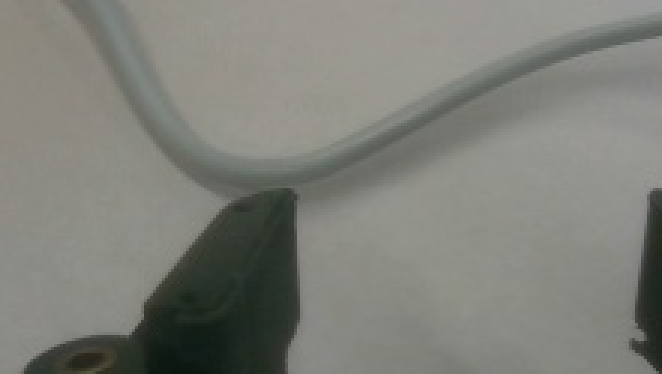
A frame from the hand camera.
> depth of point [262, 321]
~0.084 m
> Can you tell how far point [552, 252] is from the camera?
~0.161 m
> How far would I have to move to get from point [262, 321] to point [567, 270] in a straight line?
~0.100 m
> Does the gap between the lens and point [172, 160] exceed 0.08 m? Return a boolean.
True
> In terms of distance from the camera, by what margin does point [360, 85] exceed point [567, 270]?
~0.043 m
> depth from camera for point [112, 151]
~0.189 m
